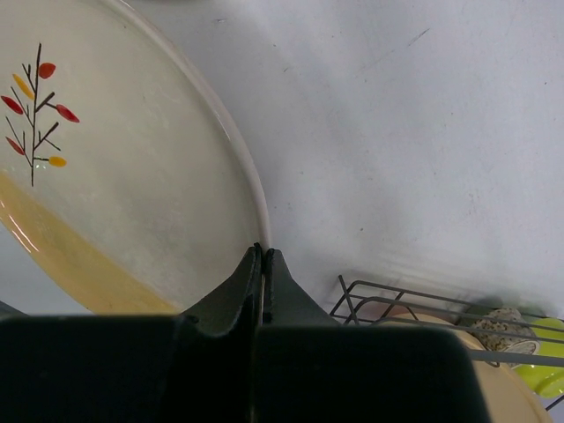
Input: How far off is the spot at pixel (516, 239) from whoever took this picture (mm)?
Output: 376
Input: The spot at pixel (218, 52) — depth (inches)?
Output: 8.4
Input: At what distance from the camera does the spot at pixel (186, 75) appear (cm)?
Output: 16.5
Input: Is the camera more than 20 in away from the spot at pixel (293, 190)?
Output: No
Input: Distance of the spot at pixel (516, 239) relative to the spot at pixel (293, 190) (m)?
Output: 0.271
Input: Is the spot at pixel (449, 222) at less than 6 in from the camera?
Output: No
